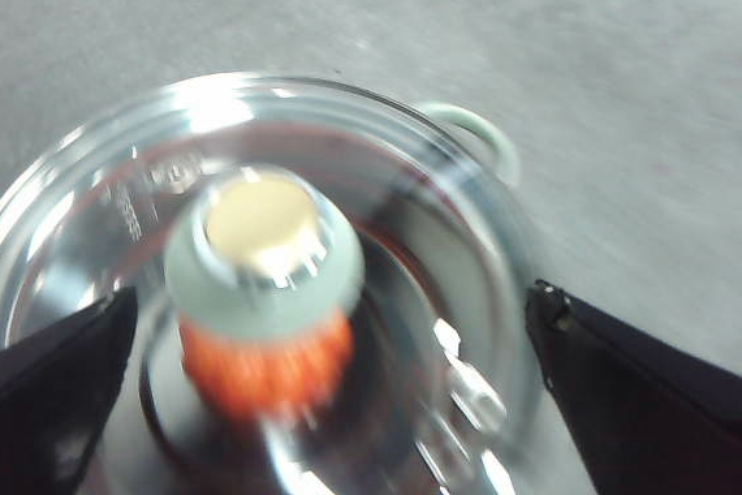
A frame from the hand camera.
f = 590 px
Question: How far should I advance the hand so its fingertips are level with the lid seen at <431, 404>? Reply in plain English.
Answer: The gripper's remaining advance to be level with the lid seen at <431, 404> is 117 millimetres.

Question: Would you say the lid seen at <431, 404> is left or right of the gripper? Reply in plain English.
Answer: For alignment with the lid seen at <431, 404>, the direction of travel is right.

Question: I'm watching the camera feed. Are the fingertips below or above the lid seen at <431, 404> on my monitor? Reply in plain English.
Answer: In the photo, the fingertips are above the lid seen at <431, 404>.

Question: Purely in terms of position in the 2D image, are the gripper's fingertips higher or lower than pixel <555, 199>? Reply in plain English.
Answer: The gripper's fingertips are lower in the 2D image.

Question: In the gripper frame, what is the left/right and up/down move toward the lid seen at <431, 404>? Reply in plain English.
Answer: To line the gripper up with the lid seen at <431, 404> in its own frame, it should move 47 millimetres to the right and 129 millimetres down.

